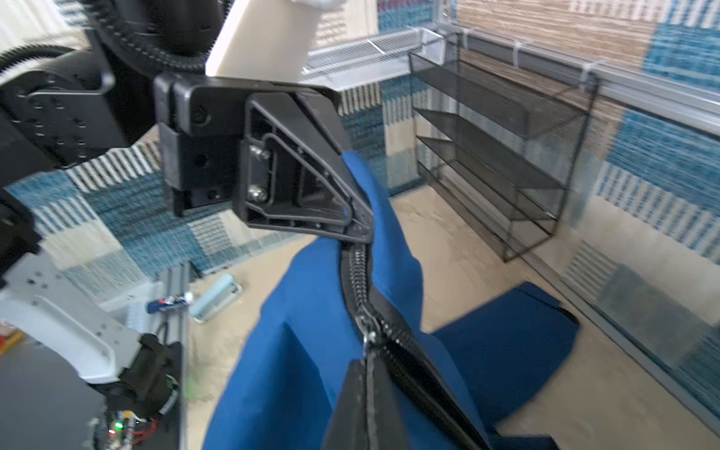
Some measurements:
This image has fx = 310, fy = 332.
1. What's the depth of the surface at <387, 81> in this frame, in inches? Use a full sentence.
Relative to the camera, the surface at <387, 81> sits at a depth of 29.4 inches.
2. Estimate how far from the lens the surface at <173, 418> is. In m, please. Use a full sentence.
The surface at <173, 418> lies at roughly 0.541 metres from the camera.
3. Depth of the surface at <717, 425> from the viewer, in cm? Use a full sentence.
The surface at <717, 425> lies at roughly 44.9 centimetres from the camera.
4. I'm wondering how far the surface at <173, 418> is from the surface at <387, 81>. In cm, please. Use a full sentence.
distance from the surface at <387, 81> to the surface at <173, 418> is roughly 76.8 centimetres
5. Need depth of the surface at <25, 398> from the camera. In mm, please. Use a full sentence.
The z-distance from the camera to the surface at <25, 398> is 599 millimetres.
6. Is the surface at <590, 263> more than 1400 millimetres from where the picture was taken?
No.
